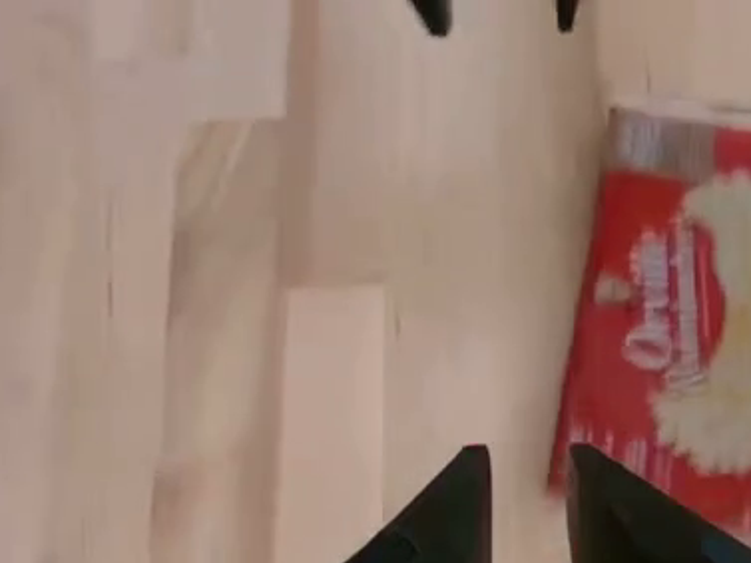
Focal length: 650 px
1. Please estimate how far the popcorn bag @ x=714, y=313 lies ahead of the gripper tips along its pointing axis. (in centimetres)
13.7 cm
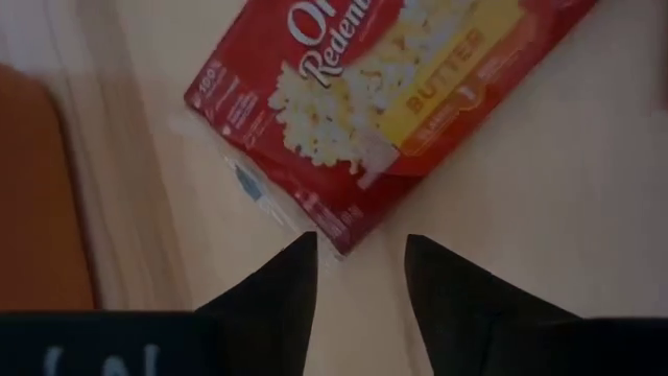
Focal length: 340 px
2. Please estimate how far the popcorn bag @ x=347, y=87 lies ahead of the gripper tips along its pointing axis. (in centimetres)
3.8 cm
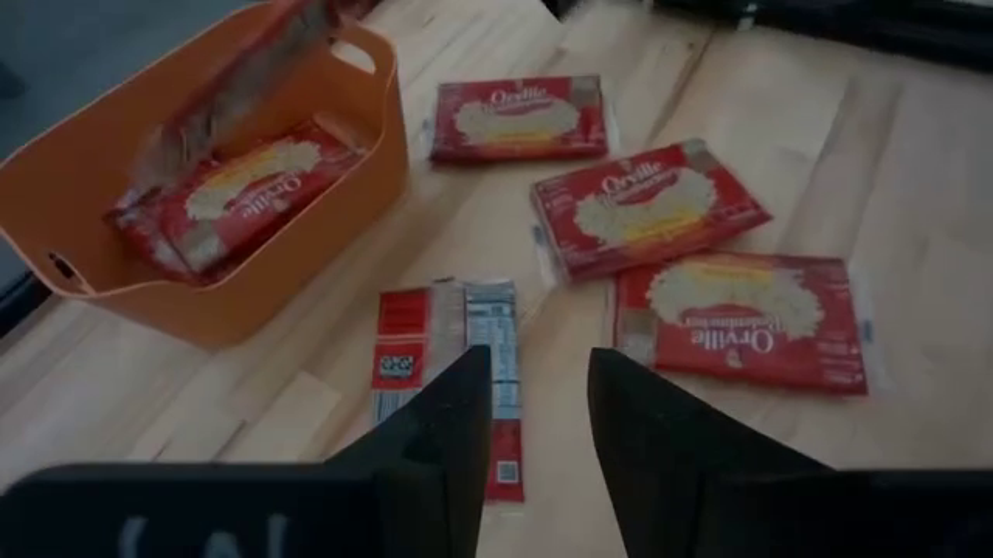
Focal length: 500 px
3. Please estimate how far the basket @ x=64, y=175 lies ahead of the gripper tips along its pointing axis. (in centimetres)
27.6 cm
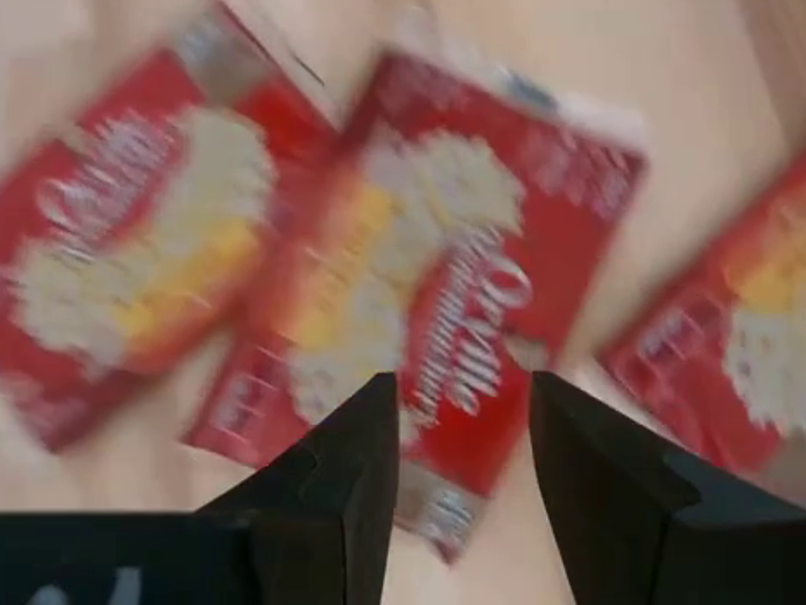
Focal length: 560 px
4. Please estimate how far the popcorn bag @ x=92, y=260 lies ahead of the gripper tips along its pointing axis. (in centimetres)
10.7 cm
